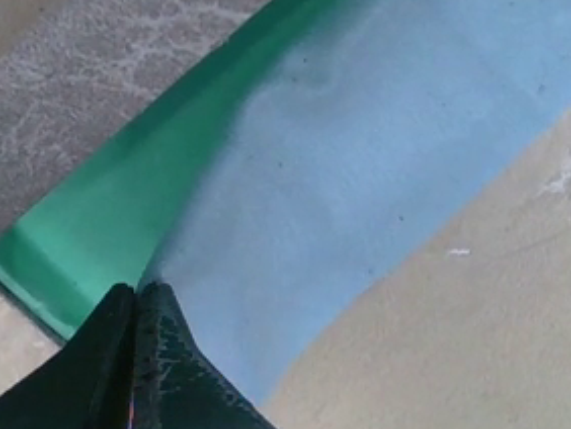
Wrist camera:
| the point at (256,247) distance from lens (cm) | 16.2 |
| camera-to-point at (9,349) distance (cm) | 19.7 |
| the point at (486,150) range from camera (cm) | 17.6 |
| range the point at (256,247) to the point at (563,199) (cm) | 9.3 |
